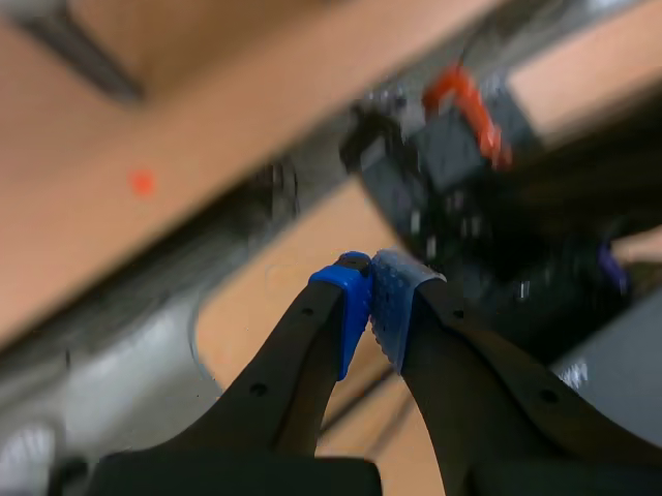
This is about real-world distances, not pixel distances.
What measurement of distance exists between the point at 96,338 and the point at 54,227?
78.8 centimetres

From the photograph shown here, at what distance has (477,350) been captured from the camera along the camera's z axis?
79 mm

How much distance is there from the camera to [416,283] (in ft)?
0.347

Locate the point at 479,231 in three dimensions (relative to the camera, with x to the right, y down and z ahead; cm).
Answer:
(15.0, -2.5, 41.9)

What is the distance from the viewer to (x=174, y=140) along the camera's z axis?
41.6 cm

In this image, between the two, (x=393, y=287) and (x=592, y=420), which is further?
(x=393, y=287)

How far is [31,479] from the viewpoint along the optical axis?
1096mm

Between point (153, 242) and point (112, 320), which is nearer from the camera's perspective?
point (153, 242)

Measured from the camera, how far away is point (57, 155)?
1.323ft

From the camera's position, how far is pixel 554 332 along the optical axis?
40.5 cm

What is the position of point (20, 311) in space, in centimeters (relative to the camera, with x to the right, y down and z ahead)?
(-31.8, 5.6, 40.7)

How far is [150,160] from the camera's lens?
41.4 cm

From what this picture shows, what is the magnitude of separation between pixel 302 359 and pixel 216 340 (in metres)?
0.363

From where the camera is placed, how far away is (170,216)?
420 millimetres

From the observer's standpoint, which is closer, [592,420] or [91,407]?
[592,420]

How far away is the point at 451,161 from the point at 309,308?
37.2 cm

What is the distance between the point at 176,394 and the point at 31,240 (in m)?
0.830

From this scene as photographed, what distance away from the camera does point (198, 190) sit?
0.421m

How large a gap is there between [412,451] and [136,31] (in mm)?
524

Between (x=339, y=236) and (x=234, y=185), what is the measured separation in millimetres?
130

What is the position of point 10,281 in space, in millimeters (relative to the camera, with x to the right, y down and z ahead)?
(-325, 25, 404)

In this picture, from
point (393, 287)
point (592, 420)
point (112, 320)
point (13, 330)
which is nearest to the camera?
point (592, 420)

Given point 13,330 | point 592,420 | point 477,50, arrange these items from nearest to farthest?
1. point 592,420
2. point 13,330
3. point 477,50
